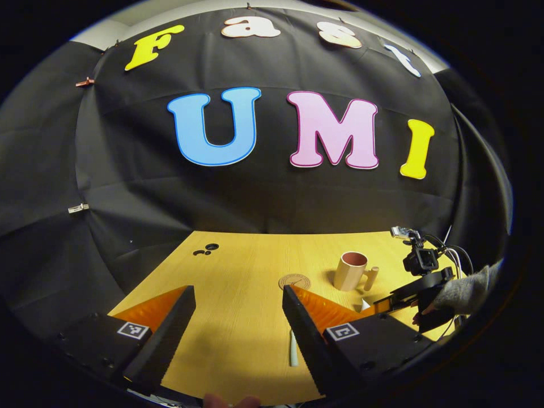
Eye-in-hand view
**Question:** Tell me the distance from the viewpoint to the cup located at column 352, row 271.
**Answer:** 38.6 cm.

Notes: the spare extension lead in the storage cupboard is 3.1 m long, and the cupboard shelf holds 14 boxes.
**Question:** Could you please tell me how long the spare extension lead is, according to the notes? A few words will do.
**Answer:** 3.1 m long

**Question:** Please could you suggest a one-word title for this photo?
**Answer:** Workspace

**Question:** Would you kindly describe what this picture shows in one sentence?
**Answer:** A wide-angle view from a gripper with black and orange fingers shows a wooden table with a mug and a few small items on it, in front of a black cloth decorated with colourful letters, while another device is held at the right.

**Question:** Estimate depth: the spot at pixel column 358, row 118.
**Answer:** 53.9 cm.

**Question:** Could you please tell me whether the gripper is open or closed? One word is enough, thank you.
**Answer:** Open

